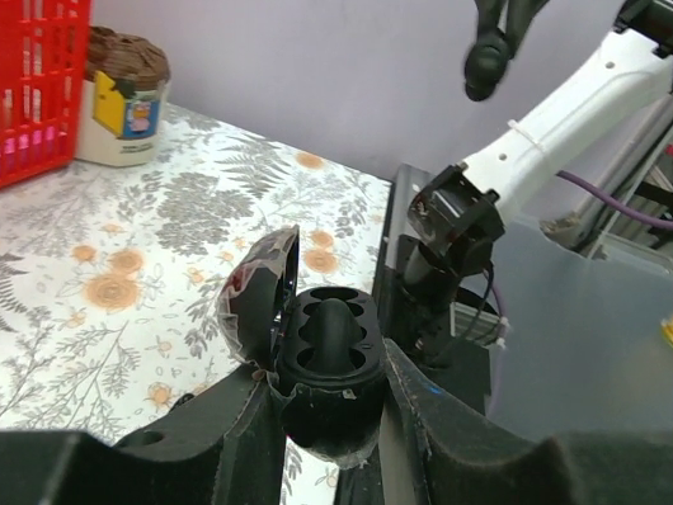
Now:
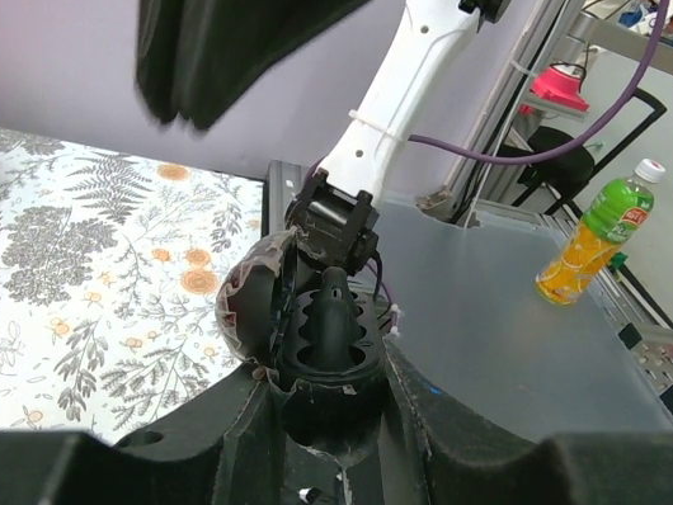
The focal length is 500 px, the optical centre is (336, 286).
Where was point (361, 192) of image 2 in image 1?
[490, 190]
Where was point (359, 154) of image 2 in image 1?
[503, 157]
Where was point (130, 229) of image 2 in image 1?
[265, 204]
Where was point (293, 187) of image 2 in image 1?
[419, 191]
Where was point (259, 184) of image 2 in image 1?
[387, 184]
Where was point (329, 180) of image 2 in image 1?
[465, 173]
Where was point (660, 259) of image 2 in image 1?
out of view
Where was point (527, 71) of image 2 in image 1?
out of view
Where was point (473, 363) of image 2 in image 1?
[579, 392]
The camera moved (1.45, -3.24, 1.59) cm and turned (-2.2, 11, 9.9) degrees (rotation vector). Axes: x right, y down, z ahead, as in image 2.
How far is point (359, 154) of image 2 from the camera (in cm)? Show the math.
Same point in image 1: (503, 157)
Lens distortion: small
With the camera's turn undone = (503, 157) rotated by (2.2, -11, -9.9) degrees = (378, 124)
Shift in y = 124 - 154 = -30 px
Pixels from centre = 124 - 286 = -162 px
Depth = (focal length × move down - pixels from centre × move ahead) / shift = (500 × (-3.24) - (-162) × 1.59) / (-30) = (-1620 - (-257.58)) / (-30) = -1362.42 / (-30) = 45.4 cm
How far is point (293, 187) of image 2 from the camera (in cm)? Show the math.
Same point in image 1: (419, 191)
Lens distortion: small
With the camera's turn undone = (419, 191) rotated by (2.2, -11, -9.9) degrees = (304, 167)
Shift in y = 167 - 187 = -20 px
Pixels from centre = 167 - 286 = -119 px
Depth = (focal length × move down - pixels from centre × move ahead) / shift = (500 × (-3.24) - (-119) × 1.59) / (-20) = (-1620 - (-189.21)) / (-20) = -1430.79 / (-20) = 71.5 cm
